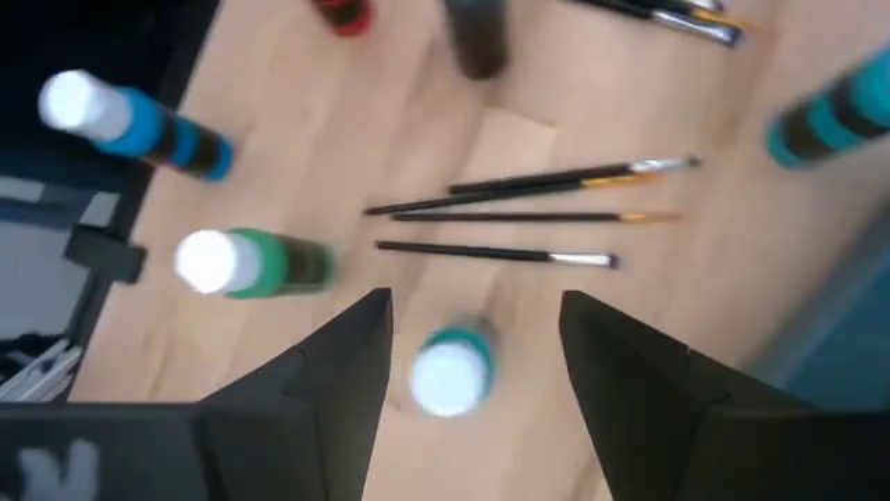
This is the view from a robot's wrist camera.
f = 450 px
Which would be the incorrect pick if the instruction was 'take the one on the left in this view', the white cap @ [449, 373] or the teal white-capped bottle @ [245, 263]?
the white cap
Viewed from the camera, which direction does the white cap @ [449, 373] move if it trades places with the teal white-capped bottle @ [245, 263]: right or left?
left
